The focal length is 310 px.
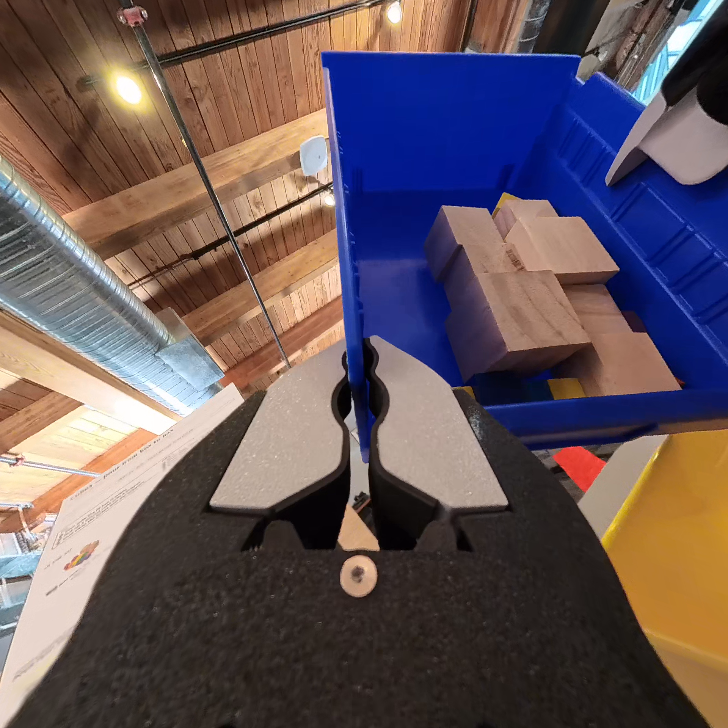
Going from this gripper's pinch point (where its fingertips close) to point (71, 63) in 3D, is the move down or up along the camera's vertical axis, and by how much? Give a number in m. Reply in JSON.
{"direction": "up", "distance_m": 1.543}

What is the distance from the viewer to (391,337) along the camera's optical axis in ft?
0.723

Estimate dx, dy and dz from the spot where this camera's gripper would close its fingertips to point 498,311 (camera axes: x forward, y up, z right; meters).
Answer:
(0.032, 0.020, 0.078)

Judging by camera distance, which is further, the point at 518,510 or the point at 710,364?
the point at 710,364

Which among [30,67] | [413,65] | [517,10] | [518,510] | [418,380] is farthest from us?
[517,10]

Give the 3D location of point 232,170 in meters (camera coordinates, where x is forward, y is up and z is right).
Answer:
(2.220, 1.407, -0.952)

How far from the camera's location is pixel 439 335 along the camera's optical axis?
0.732 feet

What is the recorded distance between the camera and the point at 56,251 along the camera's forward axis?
141.7 cm

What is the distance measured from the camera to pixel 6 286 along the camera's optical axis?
1366 millimetres

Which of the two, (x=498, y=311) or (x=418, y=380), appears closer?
(x=418, y=380)

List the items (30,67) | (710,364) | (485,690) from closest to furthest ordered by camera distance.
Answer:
1. (485,690)
2. (710,364)
3. (30,67)

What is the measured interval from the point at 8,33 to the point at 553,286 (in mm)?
2582

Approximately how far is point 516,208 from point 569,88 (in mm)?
129

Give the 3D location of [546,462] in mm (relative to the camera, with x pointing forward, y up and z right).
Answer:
(3023, -977, 1803)

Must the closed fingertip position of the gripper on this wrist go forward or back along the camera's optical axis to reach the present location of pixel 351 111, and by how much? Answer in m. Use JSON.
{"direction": "forward", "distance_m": 0.120}

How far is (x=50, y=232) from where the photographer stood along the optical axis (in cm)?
137.9

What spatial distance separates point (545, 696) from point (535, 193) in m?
0.358

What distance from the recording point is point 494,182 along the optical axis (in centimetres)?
32.0

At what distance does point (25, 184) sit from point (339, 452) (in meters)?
1.995

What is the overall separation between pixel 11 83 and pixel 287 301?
2731 millimetres

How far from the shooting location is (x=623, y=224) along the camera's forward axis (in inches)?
8.54

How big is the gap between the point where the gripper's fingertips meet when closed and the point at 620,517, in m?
0.163

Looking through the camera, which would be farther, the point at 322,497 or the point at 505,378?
the point at 505,378

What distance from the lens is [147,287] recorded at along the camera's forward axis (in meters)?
2.666

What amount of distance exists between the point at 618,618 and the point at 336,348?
9.6 centimetres

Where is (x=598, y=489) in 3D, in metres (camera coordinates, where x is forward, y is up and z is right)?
(0.421, -0.173, 0.323)

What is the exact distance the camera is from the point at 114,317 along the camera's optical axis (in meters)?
1.791
